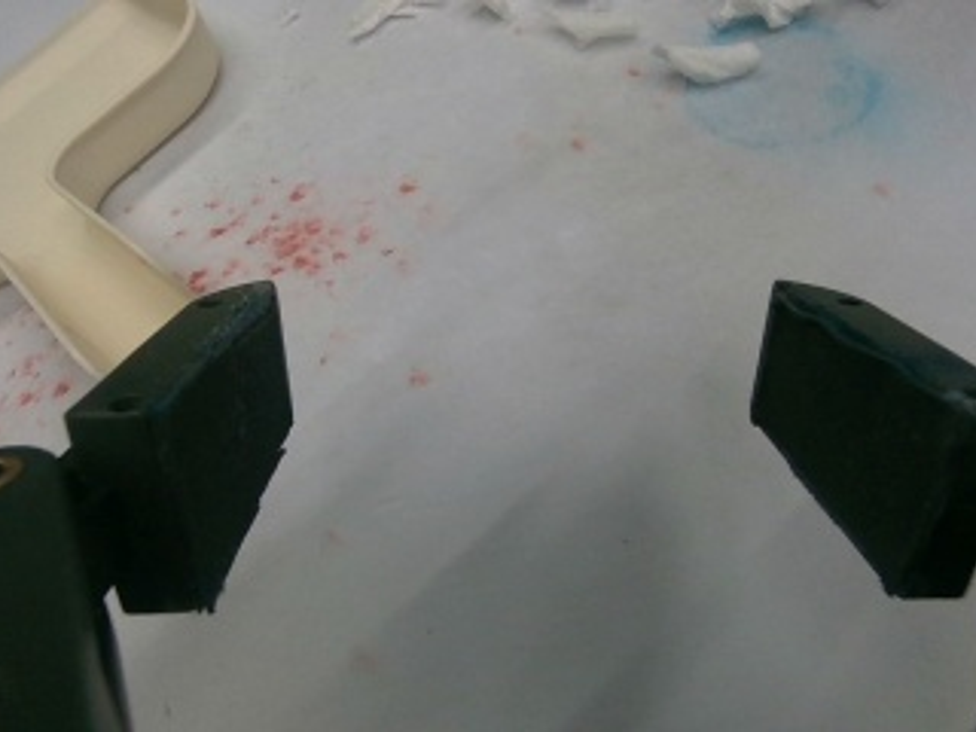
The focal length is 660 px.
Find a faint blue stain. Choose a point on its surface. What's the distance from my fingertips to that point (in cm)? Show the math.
Where the fingertips would meet: pixel (517, 337), depth ~ 10.8 cm
Faint blue stain: pixel (809, 96), depth ~ 16.3 cm
Forward = object depth - fingertip depth = 16.3 - 10.8 = 5.5 cm
Right of the fingertips ~ 7.5 cm
Down from the fingertips ~ -6.2 cm
Total distance = sqrt(forward**2 + right**2 + down**2) = sqrt(5.5**2 + 7.5**2 + (-6.2)**2) = 11.2 cm
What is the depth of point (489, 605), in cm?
12.2
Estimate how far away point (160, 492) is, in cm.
7.3
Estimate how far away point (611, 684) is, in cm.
11.1
